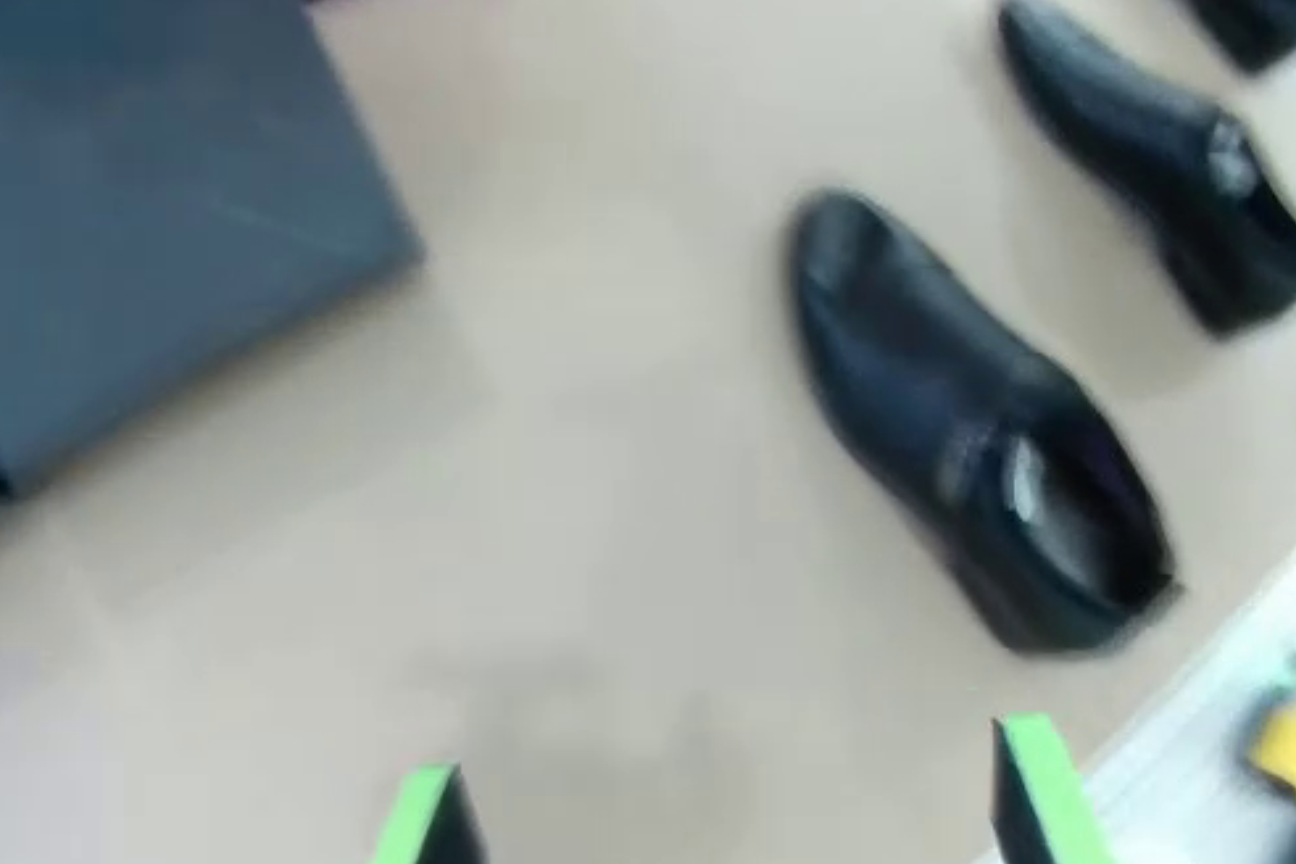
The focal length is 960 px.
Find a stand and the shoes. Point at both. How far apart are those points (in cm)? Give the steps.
Stand: pixel (111, 193), depth ~ 34.3 cm
Shoes: pixel (978, 454), depth ~ 40.5 cm
Gap across the image ~ 39.2 cm
Depth gap = 40.5 - 34.3 = 6.2 cm
Distance = sqrt(gap across the image**2 + depth gap**2) = sqrt(39.2**2 + 6.2**2) = 39.7 cm
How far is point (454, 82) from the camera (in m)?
0.477
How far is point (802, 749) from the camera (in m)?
0.438
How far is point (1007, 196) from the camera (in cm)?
53.5
